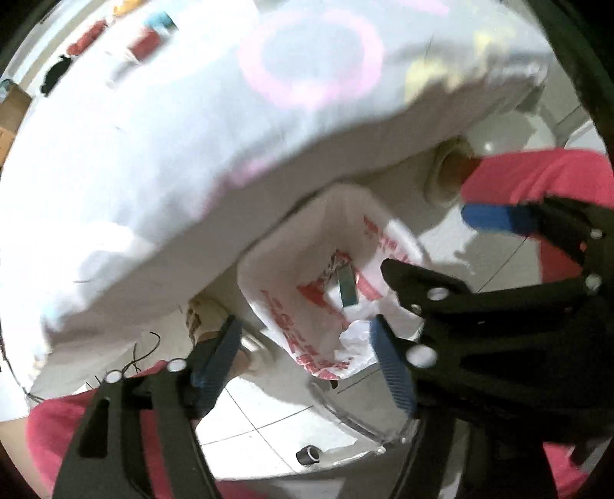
Depth-wise, which is further back, point 233,75 or point 366,205?

point 366,205

What's the range from the camera to point 241,410 (cm)? Number only.

52.0

Point 136,143 or point 343,295: which one is farther away from the camera?

point 343,295

How far does point 343,91 lie from the point of view of this shot (cm)? Number only.

10.8

Quick one: depth of point 291,61 (cm)? Number only.

10.5

Measure how far point 343,91 and point 366,205 are from each other. (Unit: cm) Number only.

22.3

